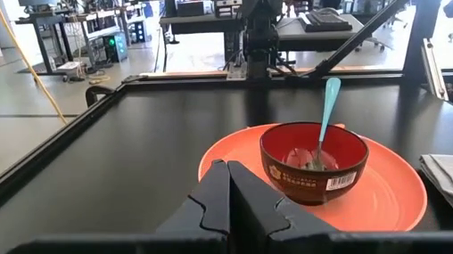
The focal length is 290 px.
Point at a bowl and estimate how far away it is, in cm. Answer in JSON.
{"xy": [311, 186], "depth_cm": 29.6}
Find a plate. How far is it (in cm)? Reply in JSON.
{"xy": [382, 204], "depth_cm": 31.6}
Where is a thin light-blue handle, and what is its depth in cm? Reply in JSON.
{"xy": [333, 83], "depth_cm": 37.3}
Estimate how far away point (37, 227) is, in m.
0.349
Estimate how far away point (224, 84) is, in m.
0.771
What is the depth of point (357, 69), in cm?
76.7
